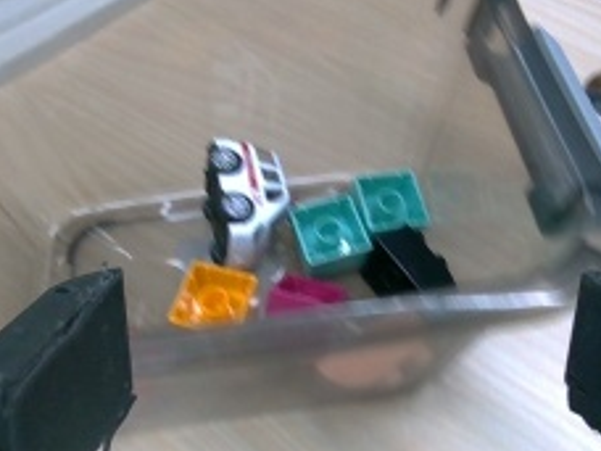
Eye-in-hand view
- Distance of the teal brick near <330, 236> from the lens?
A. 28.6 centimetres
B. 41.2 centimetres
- A. 28.6 centimetres
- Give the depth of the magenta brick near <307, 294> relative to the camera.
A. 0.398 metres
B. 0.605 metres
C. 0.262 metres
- C. 0.262 metres
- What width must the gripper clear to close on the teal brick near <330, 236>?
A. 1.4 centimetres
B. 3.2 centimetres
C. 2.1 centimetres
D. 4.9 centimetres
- B. 3.2 centimetres
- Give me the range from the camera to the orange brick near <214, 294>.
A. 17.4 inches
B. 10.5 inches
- B. 10.5 inches
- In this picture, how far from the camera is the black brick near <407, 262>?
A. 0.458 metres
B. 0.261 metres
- B. 0.261 metres
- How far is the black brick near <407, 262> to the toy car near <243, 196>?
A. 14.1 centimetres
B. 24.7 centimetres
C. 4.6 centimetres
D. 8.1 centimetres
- D. 8.1 centimetres
